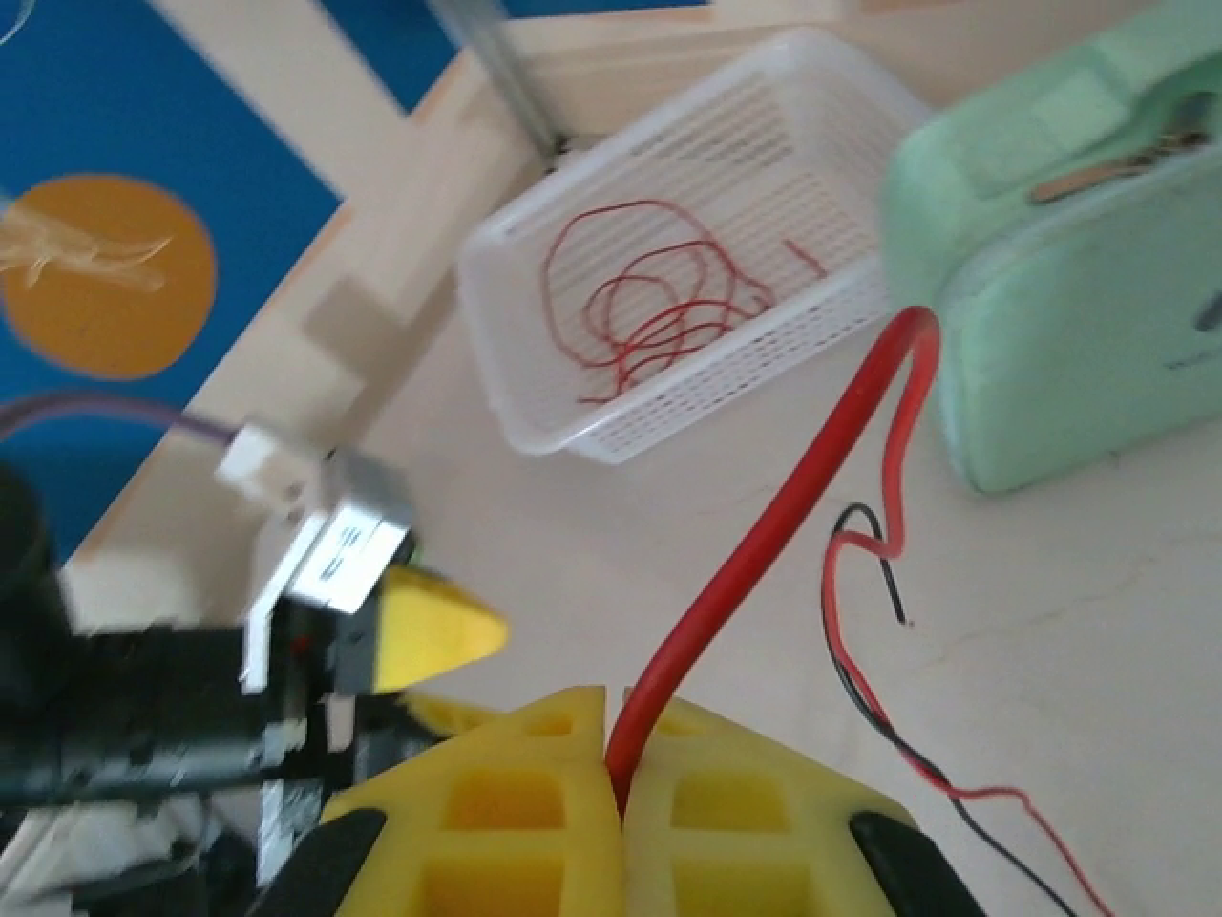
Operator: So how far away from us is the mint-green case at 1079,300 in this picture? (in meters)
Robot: ~0.310 m
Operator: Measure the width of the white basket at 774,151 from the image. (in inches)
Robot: ~13.4 in
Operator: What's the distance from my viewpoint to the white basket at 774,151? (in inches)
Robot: ~25.7 in
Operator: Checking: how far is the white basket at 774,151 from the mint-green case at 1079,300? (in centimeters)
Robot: ~40.1 cm
